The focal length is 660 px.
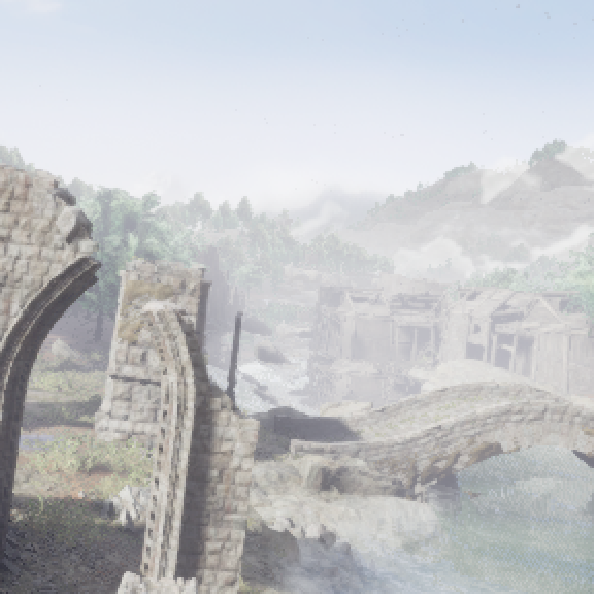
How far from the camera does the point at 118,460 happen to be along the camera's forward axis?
1898 centimetres

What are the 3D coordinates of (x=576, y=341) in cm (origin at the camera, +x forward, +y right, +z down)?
(5955, 2306, 337)

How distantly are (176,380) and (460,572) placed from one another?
14226mm

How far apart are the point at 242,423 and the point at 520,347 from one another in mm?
59396

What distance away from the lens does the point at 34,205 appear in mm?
11164

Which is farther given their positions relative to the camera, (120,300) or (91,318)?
(91,318)

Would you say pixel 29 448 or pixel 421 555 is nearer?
pixel 29 448

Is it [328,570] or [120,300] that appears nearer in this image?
[328,570]

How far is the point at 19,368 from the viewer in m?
11.4

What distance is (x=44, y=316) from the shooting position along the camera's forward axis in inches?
446

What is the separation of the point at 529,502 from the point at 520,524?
313 centimetres

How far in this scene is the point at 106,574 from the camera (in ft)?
42.5

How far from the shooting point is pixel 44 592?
11.4 meters

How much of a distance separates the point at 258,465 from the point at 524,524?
11593 mm

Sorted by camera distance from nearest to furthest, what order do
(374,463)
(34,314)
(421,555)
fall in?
(34,314) < (421,555) < (374,463)

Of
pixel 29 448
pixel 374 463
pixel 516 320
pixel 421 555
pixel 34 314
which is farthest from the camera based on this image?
pixel 516 320

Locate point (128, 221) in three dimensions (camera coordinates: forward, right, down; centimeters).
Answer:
(5241, -1392, -622)

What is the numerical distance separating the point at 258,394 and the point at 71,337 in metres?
17.4

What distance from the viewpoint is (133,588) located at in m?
8.34

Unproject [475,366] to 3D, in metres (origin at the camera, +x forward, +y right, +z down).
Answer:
(61.18, 15.19, 5.73)

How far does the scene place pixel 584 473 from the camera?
3789 centimetres

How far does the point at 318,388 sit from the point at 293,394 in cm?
467

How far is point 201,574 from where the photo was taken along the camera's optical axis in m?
12.4
